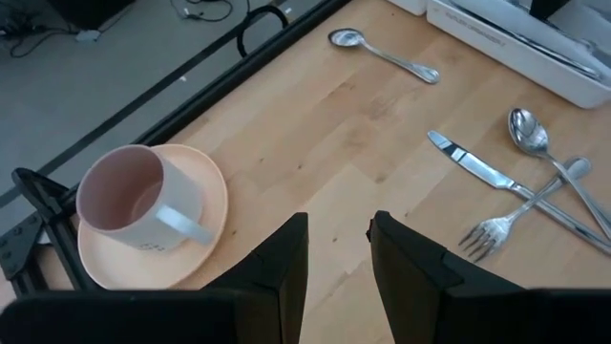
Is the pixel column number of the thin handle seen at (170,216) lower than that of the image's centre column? Yes
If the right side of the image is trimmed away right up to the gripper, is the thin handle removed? No
